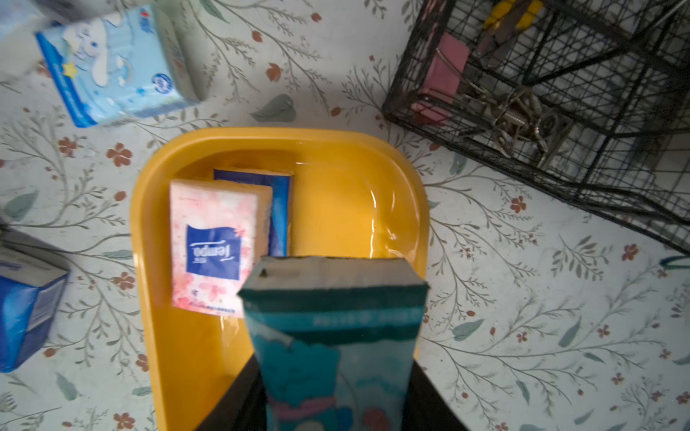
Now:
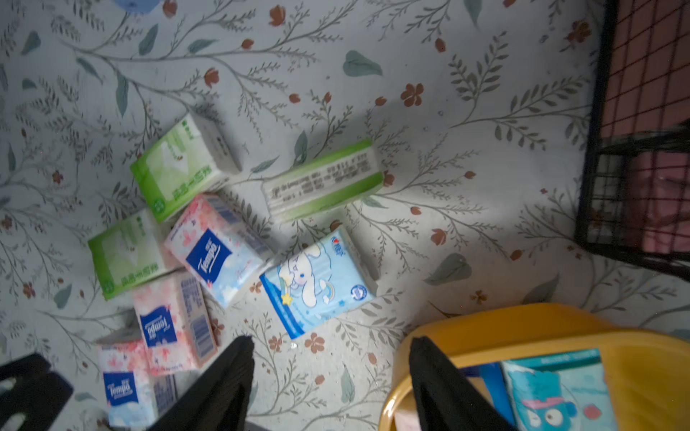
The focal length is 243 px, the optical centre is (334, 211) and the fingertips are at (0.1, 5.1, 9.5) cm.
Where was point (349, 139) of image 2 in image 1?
out of view
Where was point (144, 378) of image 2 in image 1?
out of view
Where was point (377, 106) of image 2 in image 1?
out of view
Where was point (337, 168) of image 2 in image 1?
out of view
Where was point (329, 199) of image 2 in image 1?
out of view
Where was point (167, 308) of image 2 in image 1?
out of view
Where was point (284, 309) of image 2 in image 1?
[65, 82]
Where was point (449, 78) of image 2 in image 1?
out of view
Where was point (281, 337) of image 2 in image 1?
[76, 139]
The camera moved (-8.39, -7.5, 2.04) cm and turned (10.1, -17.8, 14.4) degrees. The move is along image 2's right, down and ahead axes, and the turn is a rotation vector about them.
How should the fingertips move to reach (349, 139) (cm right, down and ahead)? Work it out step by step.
Same point in image 1: out of view, so can't triangulate
Depth ≈ 19.6 cm
Right of the camera ≈ 1.3 cm
Down from the camera ≈ -5.4 cm
Offset = (right, down, depth) - fingertips = (1.3, -5.4, 19.6) - (0.1, 5.1, 9.5) = (1.2, -10.5, 10.1) cm
If I closed now, would that point be between the fingertips? no
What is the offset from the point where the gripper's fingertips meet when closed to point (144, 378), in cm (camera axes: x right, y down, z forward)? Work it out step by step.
Same point in image 1: out of view, so can't triangulate
Depth ≈ 21.1 cm
Right of the camera ≈ -16.5 cm
Down from the camera ≈ 13.7 cm
Offset = (right, down, depth) - fingertips = (-16.5, 13.7, 21.1) - (0.1, 5.1, 9.5) = (-16.6, 8.6, 11.6) cm
If I closed now, would that point be between the fingertips? no
